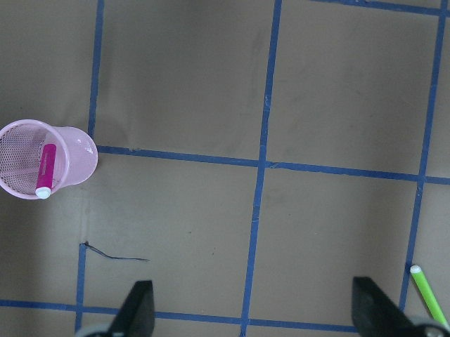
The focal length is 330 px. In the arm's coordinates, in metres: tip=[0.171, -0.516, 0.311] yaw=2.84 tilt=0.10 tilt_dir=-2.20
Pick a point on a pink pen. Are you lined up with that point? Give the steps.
Pink pen: pixel (44, 182)
Spot straight below the gripper: (228, 203)
Offset right in the picture: about -0.207 m
Offset up in the picture: about 0.043 m
Picture right, in the arm's axes = (cos(yaw), sin(yaw)) = (cos(2.84), sin(2.84)) = (-0.955, 0.297)
Picture up, in the arm's axes = (-sin(yaw), cos(yaw)) = (-0.297, -0.955)
Move = offset right * picture right + offset up * picture up = -0.207 * (-0.955, 0.297) + 0.043 * (-0.297, -0.955) = (0.185, -0.103) m
New position = tip + move = (0.171, -0.516) + (0.185, -0.103) = (0.356, -0.619) m
Length of the move = sqrt(0.185^2 + (-0.103)^2) = 0.212 m
Lined up (within 0.02 m)? 0.212 >= 0.02, so no
